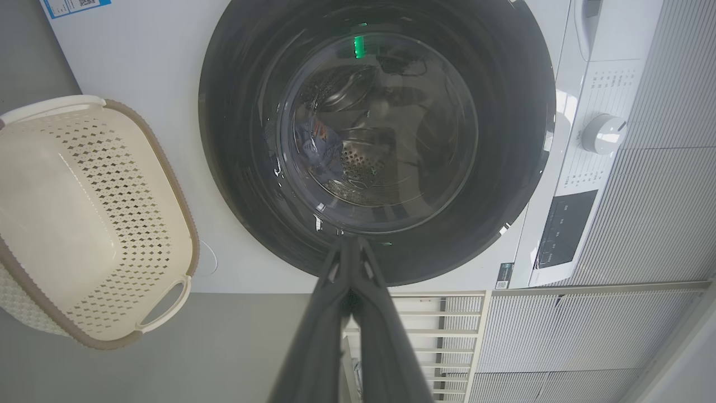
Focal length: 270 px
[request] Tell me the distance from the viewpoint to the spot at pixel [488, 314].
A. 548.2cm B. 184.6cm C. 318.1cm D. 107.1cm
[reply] B. 184.6cm
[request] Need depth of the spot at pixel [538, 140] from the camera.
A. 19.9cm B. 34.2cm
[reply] B. 34.2cm
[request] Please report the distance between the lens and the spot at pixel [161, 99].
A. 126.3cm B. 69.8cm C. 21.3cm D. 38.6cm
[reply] D. 38.6cm
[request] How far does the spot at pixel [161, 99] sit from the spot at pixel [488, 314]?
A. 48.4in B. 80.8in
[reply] B. 80.8in
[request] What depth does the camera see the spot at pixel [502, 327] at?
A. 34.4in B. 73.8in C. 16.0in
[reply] B. 73.8in
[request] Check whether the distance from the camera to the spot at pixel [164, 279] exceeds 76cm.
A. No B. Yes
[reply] A. No
